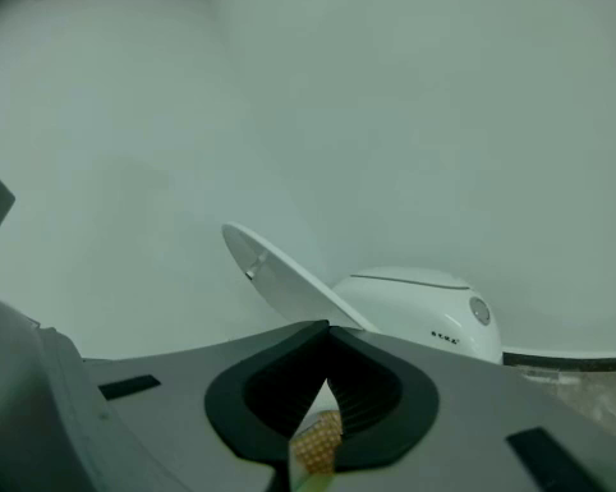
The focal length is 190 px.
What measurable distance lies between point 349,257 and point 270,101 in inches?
26.22

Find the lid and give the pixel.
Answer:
(281,276)

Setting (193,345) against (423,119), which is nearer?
(423,119)

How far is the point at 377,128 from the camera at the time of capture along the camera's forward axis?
1.276ft

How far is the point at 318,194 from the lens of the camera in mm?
679

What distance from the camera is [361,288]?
32.5cm

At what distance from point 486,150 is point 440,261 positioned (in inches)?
12.01

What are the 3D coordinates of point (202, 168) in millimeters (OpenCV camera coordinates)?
(-385, -271, 629)

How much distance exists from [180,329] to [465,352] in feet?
2.531

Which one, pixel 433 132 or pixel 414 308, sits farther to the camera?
pixel 433 132

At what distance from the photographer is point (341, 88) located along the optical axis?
0.391 meters

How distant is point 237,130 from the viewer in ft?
2.250

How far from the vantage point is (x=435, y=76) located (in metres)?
0.236

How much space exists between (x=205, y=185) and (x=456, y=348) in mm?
792

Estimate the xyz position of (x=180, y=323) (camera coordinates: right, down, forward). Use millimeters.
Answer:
(-440, 269, 597)

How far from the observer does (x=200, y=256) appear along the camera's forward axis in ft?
2.092

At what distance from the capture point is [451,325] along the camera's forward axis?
0.197 m
